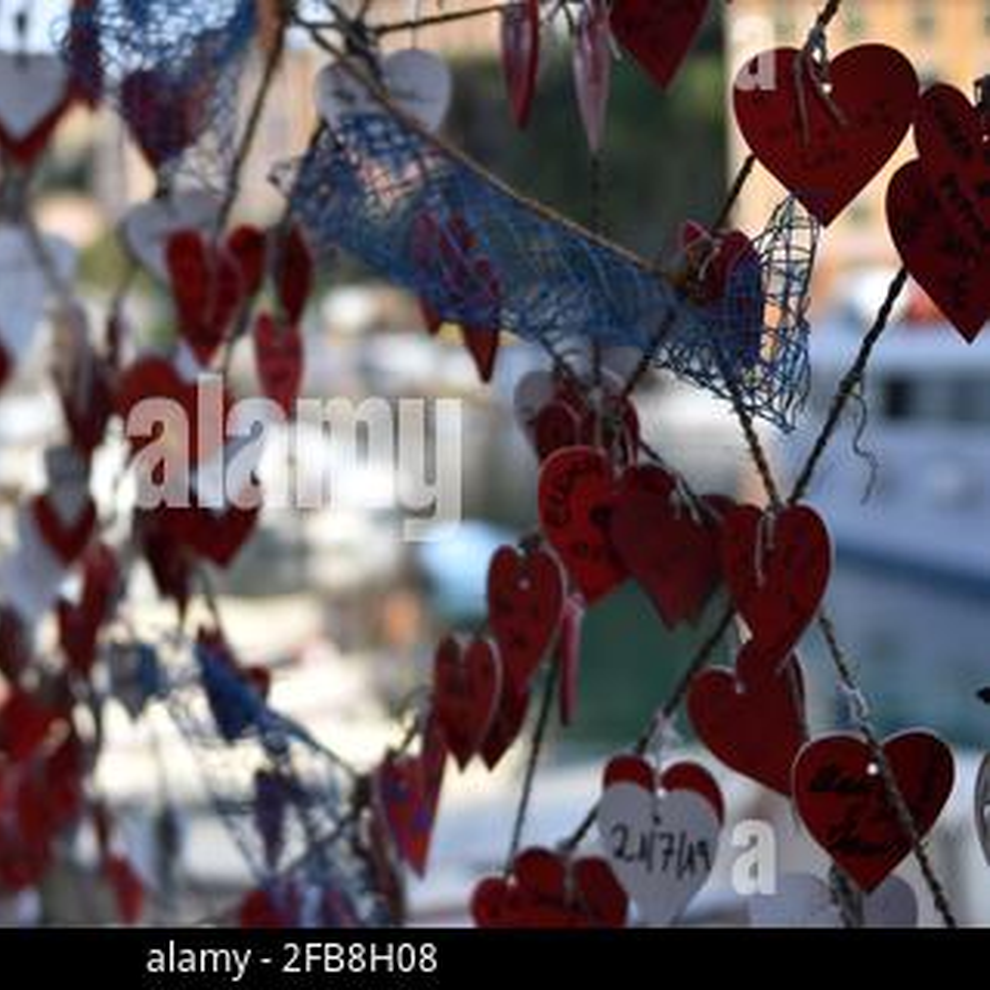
What's the distance from my viewpoint to the red heart ornament @ <824, 134>?

about 1.4 meters

What's the distance from my viewpoint to the fishing net @ <549, 267>?

about 1.6 meters

What's the distance from my viewpoint to the spot at <199, 215>?

about 2.0 meters

